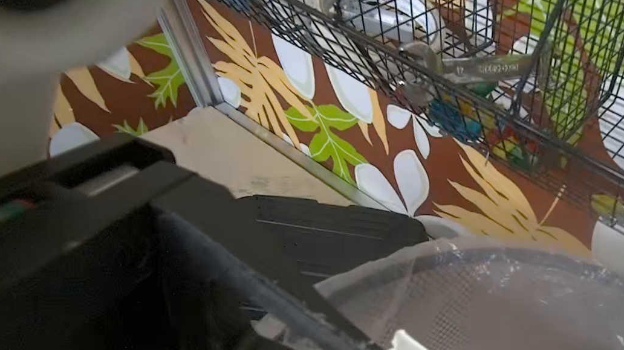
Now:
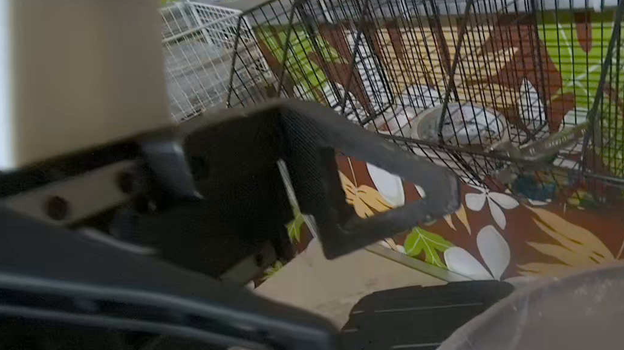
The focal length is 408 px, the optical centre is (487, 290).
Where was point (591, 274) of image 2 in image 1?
[500, 251]
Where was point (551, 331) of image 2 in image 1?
[437, 310]
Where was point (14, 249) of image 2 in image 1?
moved
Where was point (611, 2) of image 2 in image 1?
out of view
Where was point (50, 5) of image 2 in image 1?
out of view
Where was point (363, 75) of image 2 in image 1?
out of view
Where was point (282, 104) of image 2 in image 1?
out of view
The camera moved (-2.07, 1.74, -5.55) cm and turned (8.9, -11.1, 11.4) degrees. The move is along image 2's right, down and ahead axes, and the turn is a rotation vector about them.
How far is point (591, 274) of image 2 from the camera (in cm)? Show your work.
In image 1: (500, 251)
Lens distortion: small
With the camera's turn undone = (500, 251) rotated by (-8.9, 11.1, -11.4) degrees = (578, 304)
Disparity in y = 304 - 274 = 30 px
Pixels from centre = 304 - 290 = 14 px
Depth = (focal length * move down - pixels from centre * move ahead) / disparity = (408 * 1.74 - 14 * (-5.55)) / 30 = (709.92 - (-77.7)) / 30 = 787.62 / 30 = 26.3 cm
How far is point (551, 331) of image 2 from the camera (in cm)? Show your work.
In image 1: (437, 310)
Lens distortion: small
With the camera's turn undone = (437, 310) rotated by (-8.9, 11.1, -11.4) degrees = (527, 376)
Disparity in y = 376 - 331 = 45 px
Pixels from centre = 376 - 290 = 86 px
Depth = (focal length * move down - pixels from centre * move ahead) / disparity = (408 * 1.74 - 86 * (-5.55)) / 45 = (709.92 - (-477.3)) / 45 = 1187.22 / 45 = 26.4 cm
